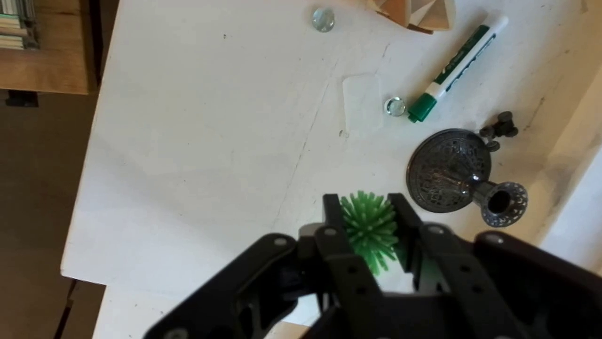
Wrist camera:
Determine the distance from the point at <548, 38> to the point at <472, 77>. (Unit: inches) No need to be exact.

3

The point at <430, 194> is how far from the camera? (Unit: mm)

366

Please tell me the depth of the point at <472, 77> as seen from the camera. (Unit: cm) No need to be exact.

33

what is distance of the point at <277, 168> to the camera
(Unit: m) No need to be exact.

0.33

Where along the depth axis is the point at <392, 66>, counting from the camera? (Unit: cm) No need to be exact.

32

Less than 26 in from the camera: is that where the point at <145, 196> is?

yep

